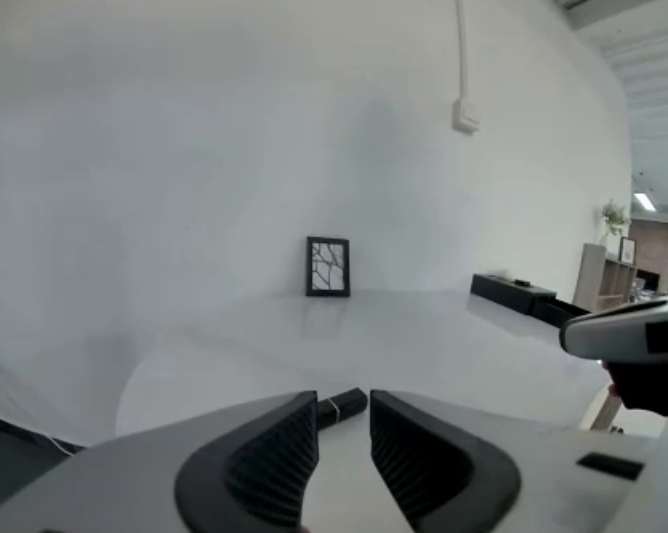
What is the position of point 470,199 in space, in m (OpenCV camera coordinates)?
(0.439, -0.222, 0.709)

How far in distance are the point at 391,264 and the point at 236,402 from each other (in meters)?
0.554

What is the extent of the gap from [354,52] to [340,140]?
0.904 feet

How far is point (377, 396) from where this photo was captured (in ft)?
0.308

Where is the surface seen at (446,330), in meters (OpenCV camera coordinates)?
(0.216, 0.123, 0.431)

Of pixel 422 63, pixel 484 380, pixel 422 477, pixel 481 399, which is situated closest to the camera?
pixel 422 477

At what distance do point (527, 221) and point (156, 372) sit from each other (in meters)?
1.160

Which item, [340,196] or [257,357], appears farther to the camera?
[340,196]

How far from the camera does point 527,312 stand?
549 mm

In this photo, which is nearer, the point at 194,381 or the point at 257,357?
the point at 194,381

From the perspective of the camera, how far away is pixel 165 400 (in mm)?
198

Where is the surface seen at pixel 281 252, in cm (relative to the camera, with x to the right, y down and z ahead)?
(-13.3, -3.7, 60.3)

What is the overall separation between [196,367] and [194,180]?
0.452 meters

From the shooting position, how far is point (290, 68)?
52.5 cm

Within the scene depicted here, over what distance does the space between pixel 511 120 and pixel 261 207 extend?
93.2 cm

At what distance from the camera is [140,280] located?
0.528 metres

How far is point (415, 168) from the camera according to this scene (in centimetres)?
64.8

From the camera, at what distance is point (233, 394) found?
0.226 meters

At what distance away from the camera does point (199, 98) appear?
1.608ft

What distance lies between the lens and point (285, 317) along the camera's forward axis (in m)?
0.448

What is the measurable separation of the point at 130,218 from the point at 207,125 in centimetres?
29.4

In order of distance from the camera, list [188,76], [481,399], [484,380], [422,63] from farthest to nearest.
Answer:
[422,63] → [188,76] → [484,380] → [481,399]

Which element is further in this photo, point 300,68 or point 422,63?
point 422,63
